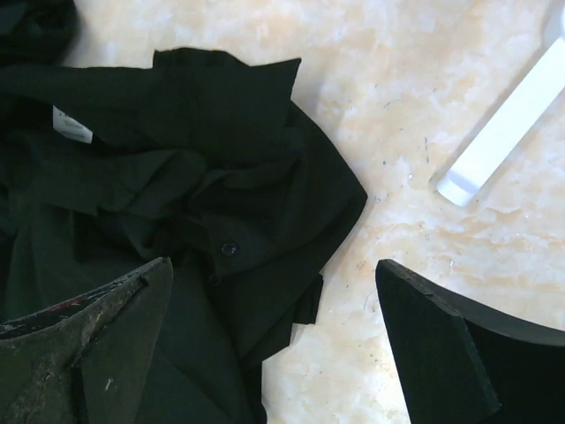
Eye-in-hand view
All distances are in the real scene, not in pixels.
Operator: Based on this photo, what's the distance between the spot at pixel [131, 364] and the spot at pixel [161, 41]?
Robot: 37.5cm
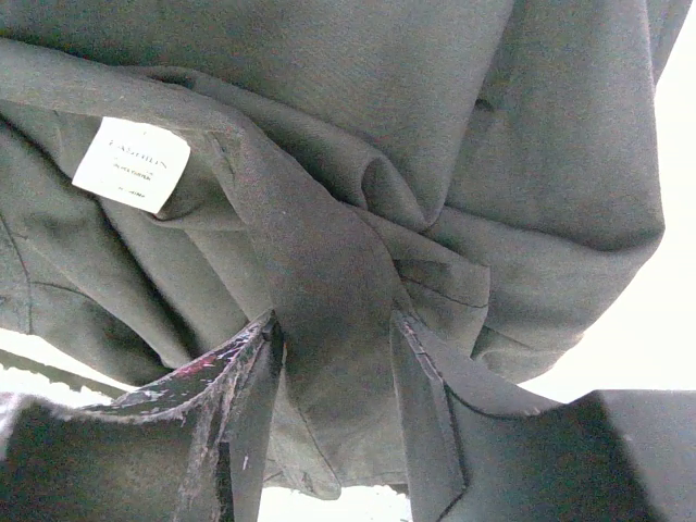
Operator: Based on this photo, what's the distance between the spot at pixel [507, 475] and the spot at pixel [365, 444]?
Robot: 12.7cm
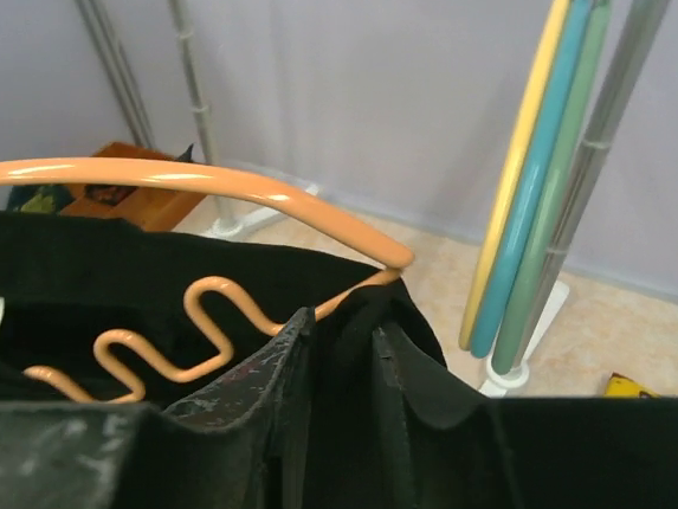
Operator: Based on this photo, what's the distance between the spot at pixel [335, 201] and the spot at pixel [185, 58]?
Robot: 39.1cm
